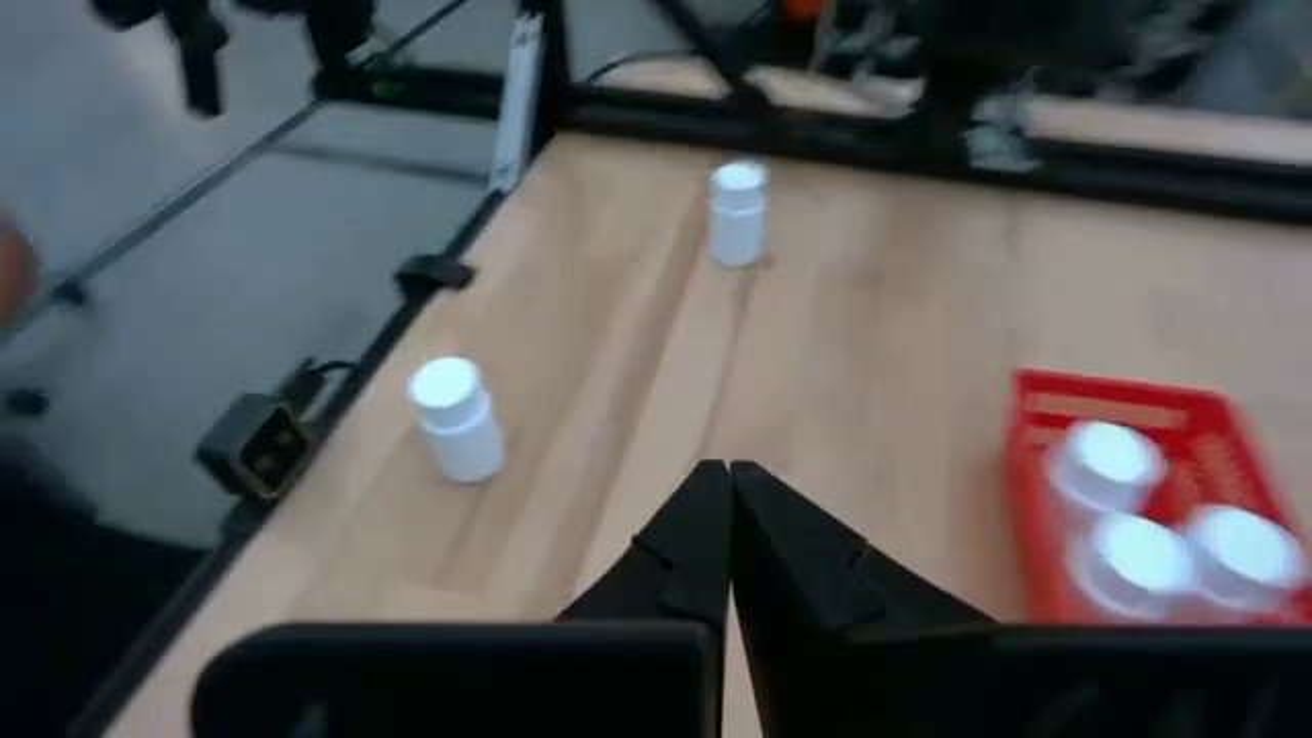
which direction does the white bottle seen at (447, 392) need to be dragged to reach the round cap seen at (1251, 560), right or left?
Right

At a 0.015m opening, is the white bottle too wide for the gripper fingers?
Yes

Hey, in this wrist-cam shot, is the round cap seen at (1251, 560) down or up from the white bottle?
Down

